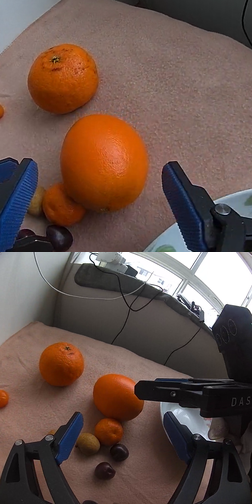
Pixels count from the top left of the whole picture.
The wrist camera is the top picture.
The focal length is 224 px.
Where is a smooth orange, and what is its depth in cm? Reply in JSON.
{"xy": [104, 163], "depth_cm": 13.6}
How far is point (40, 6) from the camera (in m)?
0.34
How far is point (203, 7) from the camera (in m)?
0.34
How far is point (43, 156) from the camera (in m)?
0.22
